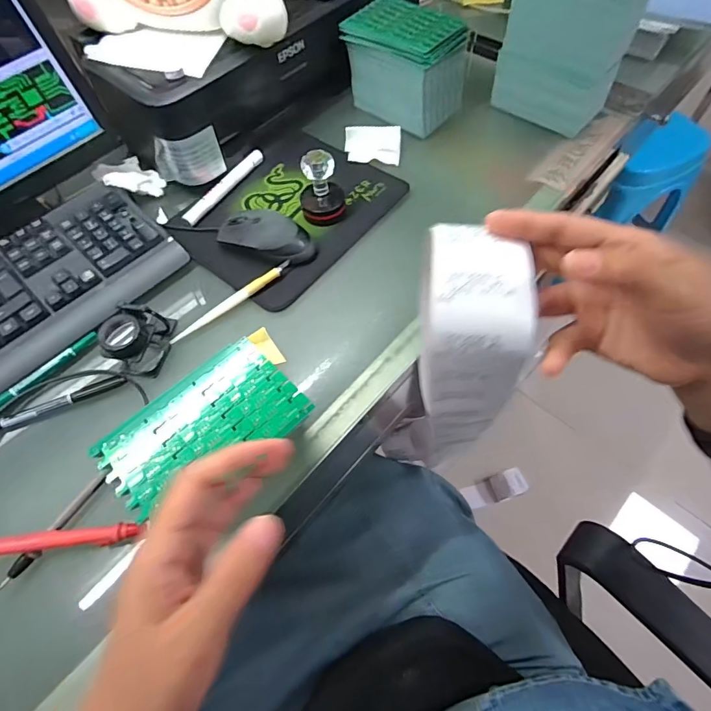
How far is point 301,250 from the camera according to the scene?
1.556ft

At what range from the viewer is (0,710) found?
0.306 meters

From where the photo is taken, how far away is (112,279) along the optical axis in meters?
0.460

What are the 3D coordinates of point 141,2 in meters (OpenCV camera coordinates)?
(-0.234, -0.386, 0.466)

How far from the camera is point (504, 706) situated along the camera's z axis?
9.94 inches

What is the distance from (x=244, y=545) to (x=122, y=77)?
526mm

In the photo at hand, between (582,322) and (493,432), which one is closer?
(582,322)

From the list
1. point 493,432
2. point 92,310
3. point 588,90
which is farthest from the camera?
point 493,432

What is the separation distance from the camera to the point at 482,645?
43.7 centimetres

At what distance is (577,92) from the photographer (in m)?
0.537

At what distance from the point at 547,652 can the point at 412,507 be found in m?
0.221

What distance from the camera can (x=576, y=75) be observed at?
52.5 cm

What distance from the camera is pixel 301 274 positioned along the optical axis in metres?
0.480

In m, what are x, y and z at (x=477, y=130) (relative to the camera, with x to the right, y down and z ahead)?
(0.189, -0.350, 0.663)

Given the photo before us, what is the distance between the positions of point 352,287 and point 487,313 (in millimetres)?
314

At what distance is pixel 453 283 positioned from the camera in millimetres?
242

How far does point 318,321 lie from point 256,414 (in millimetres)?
198

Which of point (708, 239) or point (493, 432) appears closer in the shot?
point (493, 432)

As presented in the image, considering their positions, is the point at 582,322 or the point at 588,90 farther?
the point at 588,90

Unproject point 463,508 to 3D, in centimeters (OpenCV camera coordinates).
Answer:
(17.2, 24.4, 67.9)

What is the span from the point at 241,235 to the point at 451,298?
0.313m

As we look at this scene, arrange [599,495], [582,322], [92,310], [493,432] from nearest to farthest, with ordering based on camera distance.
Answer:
[582,322]
[92,310]
[599,495]
[493,432]

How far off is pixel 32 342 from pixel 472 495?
0.969 m
